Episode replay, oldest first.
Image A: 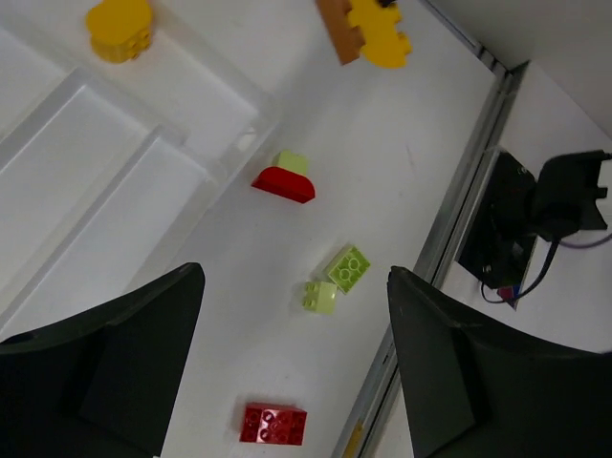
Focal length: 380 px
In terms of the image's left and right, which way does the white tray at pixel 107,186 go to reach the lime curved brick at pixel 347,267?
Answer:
Right
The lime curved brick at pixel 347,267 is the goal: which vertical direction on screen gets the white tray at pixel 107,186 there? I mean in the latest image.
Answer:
Down
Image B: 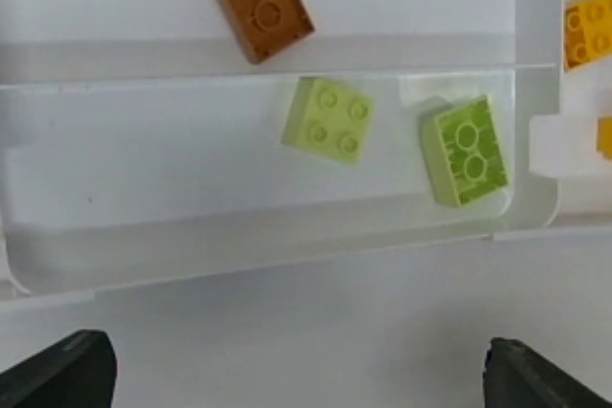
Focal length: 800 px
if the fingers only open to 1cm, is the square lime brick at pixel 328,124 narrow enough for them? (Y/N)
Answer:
N
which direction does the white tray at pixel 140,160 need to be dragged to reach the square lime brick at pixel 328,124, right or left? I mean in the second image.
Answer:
Right
